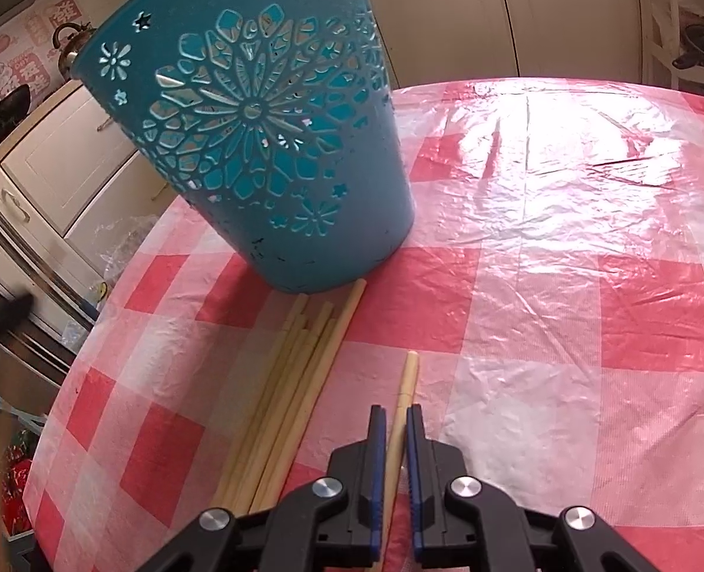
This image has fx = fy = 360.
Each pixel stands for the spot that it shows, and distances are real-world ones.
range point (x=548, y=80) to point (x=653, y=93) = 0.096 m
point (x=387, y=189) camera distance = 0.162 m
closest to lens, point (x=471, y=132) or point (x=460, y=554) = point (x=460, y=554)
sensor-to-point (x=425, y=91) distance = 0.304 m
